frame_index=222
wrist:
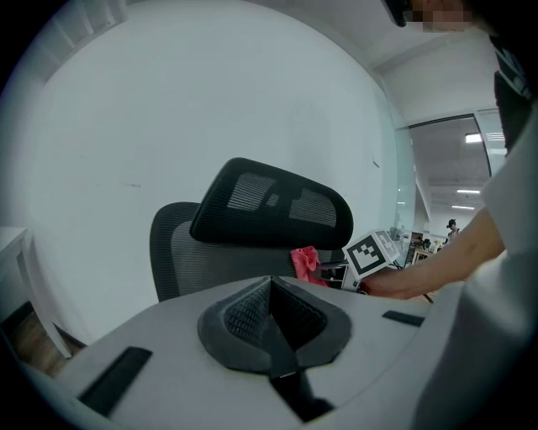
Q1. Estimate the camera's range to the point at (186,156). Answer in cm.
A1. approx. 28.7 cm

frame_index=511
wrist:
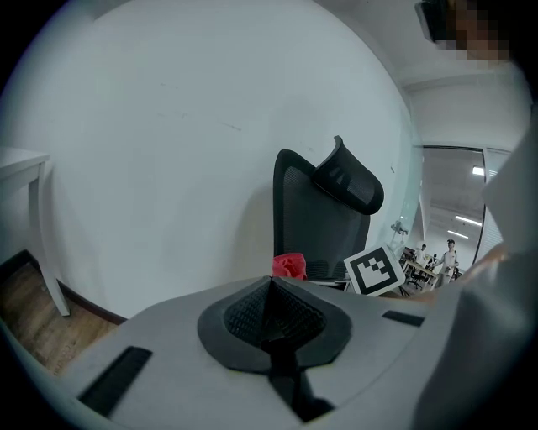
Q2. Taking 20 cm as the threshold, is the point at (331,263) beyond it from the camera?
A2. yes

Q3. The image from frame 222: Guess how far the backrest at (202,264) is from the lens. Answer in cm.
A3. approx. 23.2 cm

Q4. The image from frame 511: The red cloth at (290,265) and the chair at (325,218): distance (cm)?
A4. approx. 20.7 cm

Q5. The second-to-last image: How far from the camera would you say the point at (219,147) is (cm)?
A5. approx. 31.8 cm

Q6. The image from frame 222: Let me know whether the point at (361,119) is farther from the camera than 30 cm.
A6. yes

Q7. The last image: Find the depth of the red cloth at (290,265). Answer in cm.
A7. approx. 24.5 cm

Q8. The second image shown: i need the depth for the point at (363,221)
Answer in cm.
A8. approx. 50.0 cm

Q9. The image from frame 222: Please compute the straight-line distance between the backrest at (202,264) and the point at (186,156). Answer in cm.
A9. approx. 28.0 cm

